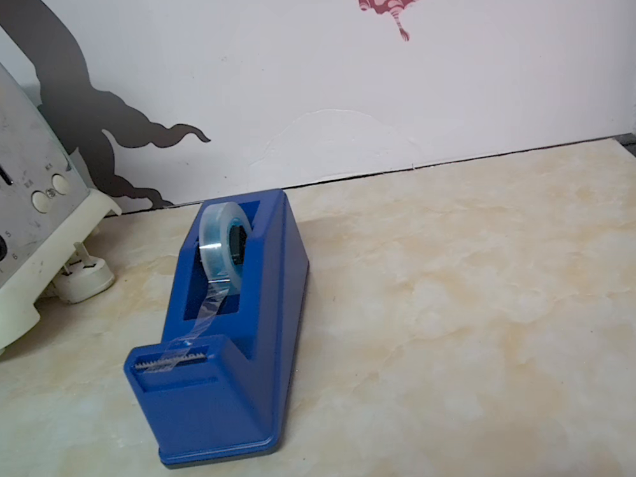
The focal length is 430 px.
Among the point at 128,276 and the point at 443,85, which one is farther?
the point at 443,85

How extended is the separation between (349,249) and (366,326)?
0.091 m

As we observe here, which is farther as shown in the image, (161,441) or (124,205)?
(124,205)

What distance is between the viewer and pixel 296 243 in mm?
324

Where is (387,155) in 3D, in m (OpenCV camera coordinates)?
(0.083, -0.090, 0.498)

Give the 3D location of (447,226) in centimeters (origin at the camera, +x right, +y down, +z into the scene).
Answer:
(11.2, -1.0, 35.5)

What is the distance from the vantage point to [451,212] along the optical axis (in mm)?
371

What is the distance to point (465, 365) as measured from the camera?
0.235 meters

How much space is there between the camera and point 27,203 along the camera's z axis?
1.225 ft

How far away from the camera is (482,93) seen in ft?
1.490

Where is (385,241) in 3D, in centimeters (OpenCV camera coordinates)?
(5.9, 0.2, 36.0)

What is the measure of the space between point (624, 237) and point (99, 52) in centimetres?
50.9

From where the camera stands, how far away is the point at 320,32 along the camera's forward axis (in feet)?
1.484

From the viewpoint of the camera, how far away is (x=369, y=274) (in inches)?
12.93

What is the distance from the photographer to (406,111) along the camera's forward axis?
47.5cm

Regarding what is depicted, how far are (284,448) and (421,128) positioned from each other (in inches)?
14.17

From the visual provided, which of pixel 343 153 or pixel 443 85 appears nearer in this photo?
pixel 443 85

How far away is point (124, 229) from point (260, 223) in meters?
0.252

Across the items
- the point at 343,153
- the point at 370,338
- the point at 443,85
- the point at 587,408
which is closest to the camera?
the point at 587,408

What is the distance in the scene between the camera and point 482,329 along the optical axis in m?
0.252

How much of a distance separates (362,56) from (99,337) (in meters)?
0.336

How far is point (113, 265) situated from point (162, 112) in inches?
6.59

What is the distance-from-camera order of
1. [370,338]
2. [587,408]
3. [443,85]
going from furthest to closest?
[443,85], [370,338], [587,408]
